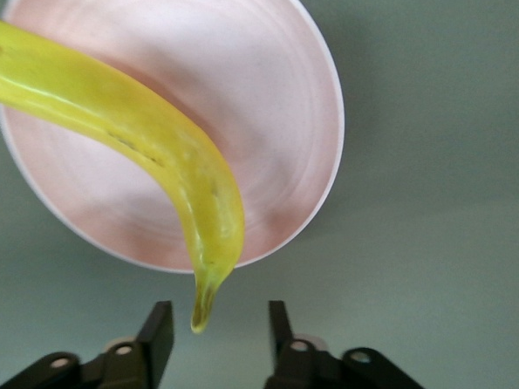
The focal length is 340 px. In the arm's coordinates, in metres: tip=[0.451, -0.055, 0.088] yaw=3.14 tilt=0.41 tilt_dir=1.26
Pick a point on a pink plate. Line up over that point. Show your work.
Pink plate: pixel (236, 53)
Spot straight below the gripper: (226, 287)
Offset right in the picture ≈ -0.001 m
Offset up in the picture ≈ 0.110 m
Picture right, in the arm's axes = (cos(yaw), sin(yaw)) = (cos(3.14), sin(3.14)) = (-1.000, 0.002)
Picture up, in the arm's axes = (-sin(yaw), cos(yaw)) = (-0.002, -1.000)
Move = offset right × picture right + offset up × picture up = -0.001 × (-1.000, 0.002) + 0.110 × (-0.002, -1.000) = (0.001, -0.110) m
Target = tip + move = (0.451, -0.055) + (0.001, -0.110) = (0.452, -0.165) m
Distance to move = √(0.001² + (-0.110)²) = 0.110 m
Already lined up (within 0.02 m)? 0.110 ≥ 0.02, so no
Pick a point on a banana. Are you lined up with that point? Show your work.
Banana: pixel (19, 69)
Spot straight below the gripper: (226, 287)
Offset right in the picture ≈ -0.095 m
Offset up in the picture ≈ 0.109 m
Picture right, in the arm's axes = (cos(yaw), sin(yaw)) = (cos(3.14), sin(3.14)) = (-1.000, 0.002)
Picture up, in the arm's axes = (-sin(yaw), cos(yaw)) = (-0.002, -1.000)
Move = offset right × picture right + offset up × picture up = -0.095 × (-1.000, 0.002) + 0.109 × (-0.002, -1.000) = (0.095, -0.109) m
Target = tip + move = (0.451, -0.055) + (0.095, -0.109) = (0.546, -0.164) m
Distance to move = √(0.095² + (-0.109)²) = 0.145 m
Lined up (within 0.02 m)? 0.145 ≥ 0.02, so no
